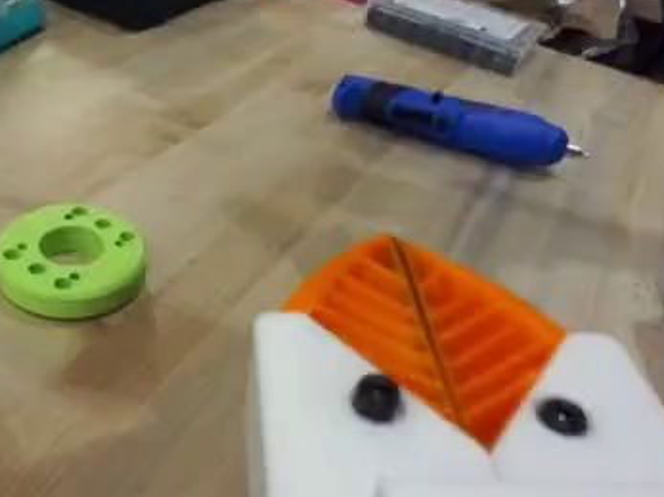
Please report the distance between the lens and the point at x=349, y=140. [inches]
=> 24.4 in.
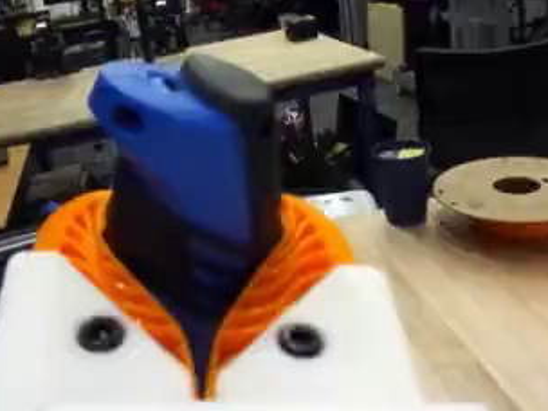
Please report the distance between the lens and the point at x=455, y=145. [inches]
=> 77.8 in.
